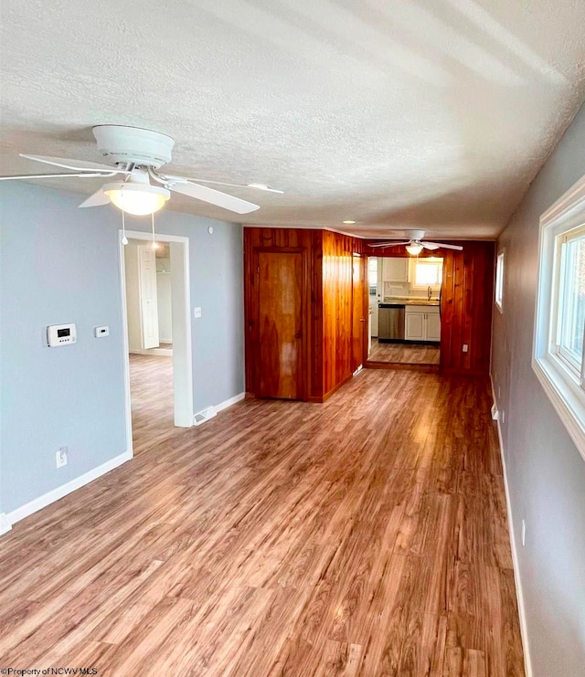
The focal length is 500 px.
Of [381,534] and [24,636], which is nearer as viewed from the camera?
[24,636]

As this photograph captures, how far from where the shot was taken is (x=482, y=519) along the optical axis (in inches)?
128

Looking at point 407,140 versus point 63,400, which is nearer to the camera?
point 407,140

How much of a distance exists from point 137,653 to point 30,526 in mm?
1483

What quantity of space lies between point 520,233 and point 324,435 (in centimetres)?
262

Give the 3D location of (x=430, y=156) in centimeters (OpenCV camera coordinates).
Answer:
(64, -84, 230)

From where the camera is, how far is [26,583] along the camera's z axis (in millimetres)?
2611

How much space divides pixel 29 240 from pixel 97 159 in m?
1.20

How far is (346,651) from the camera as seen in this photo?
7.00 ft

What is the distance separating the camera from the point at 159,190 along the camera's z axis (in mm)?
1949

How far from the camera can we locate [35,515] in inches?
131

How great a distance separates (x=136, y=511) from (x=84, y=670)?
142 centimetres

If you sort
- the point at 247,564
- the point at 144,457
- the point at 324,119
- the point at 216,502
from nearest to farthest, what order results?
the point at 324,119 → the point at 247,564 → the point at 216,502 → the point at 144,457

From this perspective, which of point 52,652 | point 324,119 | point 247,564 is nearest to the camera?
point 324,119

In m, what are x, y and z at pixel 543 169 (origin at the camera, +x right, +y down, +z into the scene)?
(1.24, -0.83, 2.45)

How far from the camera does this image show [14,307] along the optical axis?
3178 mm

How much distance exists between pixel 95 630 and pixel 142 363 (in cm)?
718

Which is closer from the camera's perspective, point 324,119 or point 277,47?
point 277,47

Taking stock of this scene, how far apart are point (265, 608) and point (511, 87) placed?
2.40 meters

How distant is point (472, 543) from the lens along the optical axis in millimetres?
2973

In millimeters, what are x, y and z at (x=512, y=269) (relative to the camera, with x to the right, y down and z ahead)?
(1938, -613, 4387)

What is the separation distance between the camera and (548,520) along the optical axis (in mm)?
1744

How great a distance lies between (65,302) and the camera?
3.58 metres
